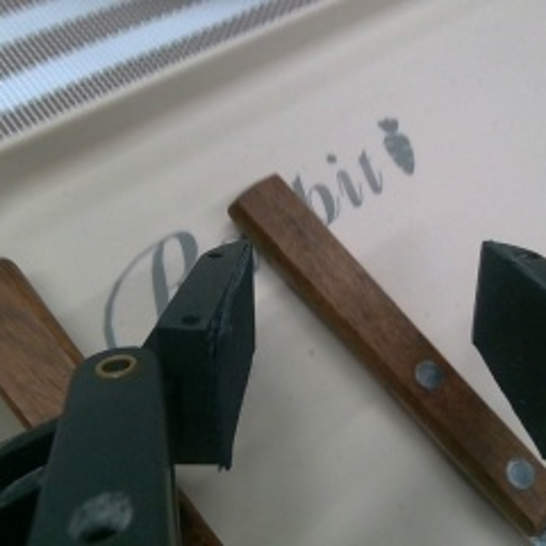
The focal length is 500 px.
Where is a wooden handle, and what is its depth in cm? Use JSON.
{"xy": [369, 326], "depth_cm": 11.3}
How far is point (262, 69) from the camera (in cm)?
14.7
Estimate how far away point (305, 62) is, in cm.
15.4
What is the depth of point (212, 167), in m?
0.13
